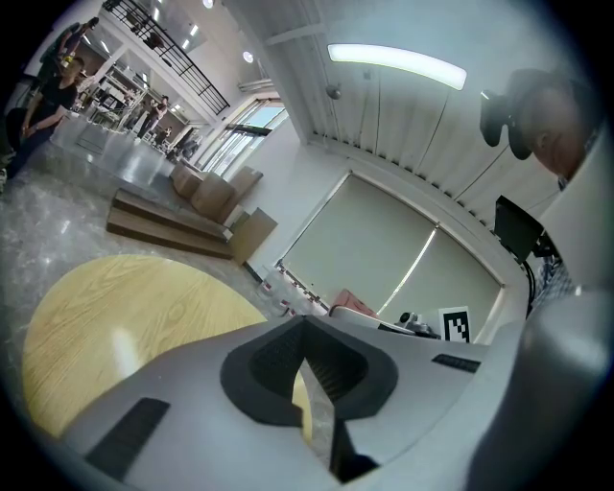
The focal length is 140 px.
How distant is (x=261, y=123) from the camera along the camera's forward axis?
3.62 metres

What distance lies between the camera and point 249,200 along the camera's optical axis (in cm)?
266.0

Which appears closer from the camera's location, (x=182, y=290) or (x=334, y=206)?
(x=182, y=290)

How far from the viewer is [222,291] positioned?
1.442 ft

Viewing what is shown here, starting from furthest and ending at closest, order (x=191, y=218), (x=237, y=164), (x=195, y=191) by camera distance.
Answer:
(x=237, y=164) → (x=195, y=191) → (x=191, y=218)

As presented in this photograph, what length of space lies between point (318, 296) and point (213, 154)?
5237mm

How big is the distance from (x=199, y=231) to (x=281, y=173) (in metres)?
1.79

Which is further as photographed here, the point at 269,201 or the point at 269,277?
the point at 269,201

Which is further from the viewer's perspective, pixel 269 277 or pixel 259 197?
pixel 259 197

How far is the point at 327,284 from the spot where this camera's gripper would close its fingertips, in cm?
209.5

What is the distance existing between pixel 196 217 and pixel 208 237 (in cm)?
37.6

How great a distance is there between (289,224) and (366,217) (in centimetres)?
125.7

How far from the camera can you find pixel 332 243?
2227mm

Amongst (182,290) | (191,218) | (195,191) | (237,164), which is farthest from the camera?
(237,164)

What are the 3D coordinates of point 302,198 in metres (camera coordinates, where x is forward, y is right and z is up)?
(2.381, -0.022, 0.801)

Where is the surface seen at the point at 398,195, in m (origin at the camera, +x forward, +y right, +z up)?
(2.018, 1.520, 0.823)

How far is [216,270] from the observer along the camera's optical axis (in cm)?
173.0

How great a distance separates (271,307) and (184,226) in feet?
5.38

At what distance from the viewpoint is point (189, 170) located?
208.0cm

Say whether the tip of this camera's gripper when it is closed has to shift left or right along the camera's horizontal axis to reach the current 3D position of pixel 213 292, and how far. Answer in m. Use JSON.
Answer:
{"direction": "left", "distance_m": 0.289}

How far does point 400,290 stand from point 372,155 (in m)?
2.15

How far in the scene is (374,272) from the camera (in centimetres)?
197.0

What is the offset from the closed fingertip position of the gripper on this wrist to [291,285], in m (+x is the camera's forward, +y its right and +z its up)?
(1.824, -0.182, -0.481)

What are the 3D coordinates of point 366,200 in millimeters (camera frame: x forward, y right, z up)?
(2219, 1037, 749)

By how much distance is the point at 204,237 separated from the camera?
2.02 metres

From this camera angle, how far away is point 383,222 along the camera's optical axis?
2.08 metres

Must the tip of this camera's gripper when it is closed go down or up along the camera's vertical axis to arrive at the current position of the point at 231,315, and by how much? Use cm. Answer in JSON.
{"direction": "down", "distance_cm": 15.3}
